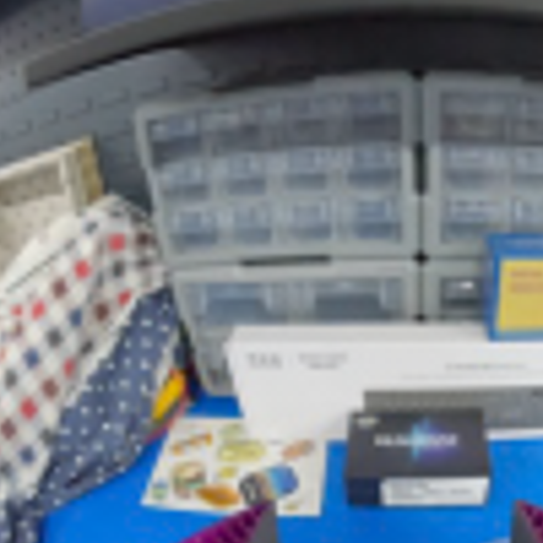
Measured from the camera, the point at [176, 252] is 53.7 cm away.
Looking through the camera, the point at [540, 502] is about 37.8 cm away.
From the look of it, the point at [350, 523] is 41.7 cm from the camera.
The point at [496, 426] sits 45.8 cm from the camera.
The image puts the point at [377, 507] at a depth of 42.7 cm.
